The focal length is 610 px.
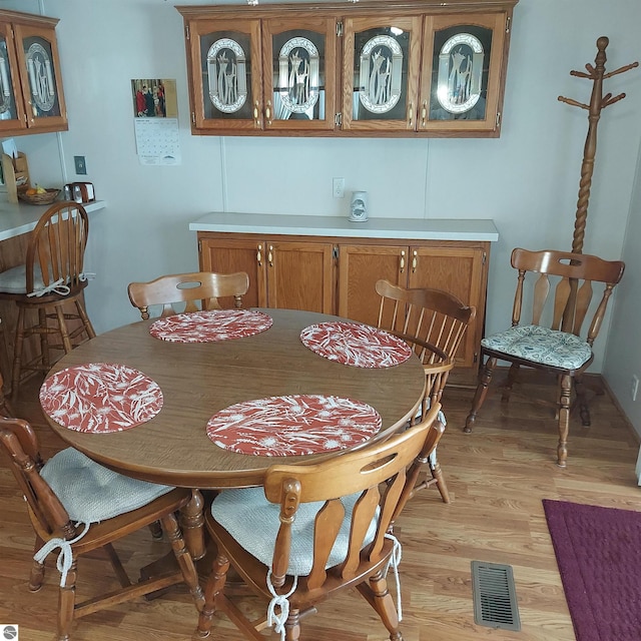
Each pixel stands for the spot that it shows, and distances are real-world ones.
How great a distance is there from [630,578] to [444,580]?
0.63 meters

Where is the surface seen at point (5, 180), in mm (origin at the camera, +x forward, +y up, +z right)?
(3635, 836, -1885)

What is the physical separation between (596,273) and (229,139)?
2.11 m

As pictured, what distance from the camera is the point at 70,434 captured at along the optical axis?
154cm

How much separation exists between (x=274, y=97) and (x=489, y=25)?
3.58 feet

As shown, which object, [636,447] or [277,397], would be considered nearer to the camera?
[277,397]

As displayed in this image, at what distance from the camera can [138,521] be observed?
167 cm

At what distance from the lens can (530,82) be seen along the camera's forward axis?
3156 mm

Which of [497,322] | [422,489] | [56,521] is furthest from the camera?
[497,322]

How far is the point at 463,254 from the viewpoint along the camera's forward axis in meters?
3.10

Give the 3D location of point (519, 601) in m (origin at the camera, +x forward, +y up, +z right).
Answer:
(1.97, -0.91, 0.65)

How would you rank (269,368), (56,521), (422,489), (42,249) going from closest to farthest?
(56,521) < (269,368) < (422,489) < (42,249)

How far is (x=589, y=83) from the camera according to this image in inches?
123

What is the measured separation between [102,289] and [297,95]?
181 centimetres

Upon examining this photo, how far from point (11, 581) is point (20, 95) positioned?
2462 mm

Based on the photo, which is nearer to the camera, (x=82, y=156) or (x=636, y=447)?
(x=636, y=447)

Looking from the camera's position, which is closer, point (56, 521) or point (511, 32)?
point (56, 521)

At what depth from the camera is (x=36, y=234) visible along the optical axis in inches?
113

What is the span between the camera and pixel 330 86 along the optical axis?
10.0 feet

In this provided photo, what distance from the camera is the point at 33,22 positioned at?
3275 mm

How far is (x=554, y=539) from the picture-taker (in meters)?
2.24

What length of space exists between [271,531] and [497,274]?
2.37 m

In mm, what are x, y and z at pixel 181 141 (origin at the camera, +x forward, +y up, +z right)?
(3570, 1051, -815)
